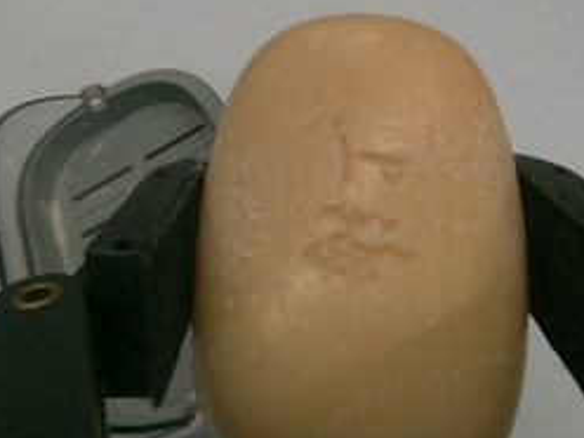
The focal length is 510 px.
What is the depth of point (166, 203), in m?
0.08
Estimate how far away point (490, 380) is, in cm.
7.3
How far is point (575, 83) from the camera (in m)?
0.26
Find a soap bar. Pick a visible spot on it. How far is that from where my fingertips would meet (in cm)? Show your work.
Where the fingertips would meet: pixel (342, 196), depth ≈ 11.4 cm
Soap bar: pixel (359, 314), depth ≈ 6.9 cm
Ahead = object depth - fingertip depth = 6.9 - 11.4 = -4.5 cm
Right of the fingertips ≈ -0.1 cm
Down from the fingertips ≈ 1.3 cm
Total distance = sqrt(ahead^2 + right^2 + down^2) = sqrt((-4.5)^2 + (-0.1)^2 + 1.3^2) = 4.7 cm
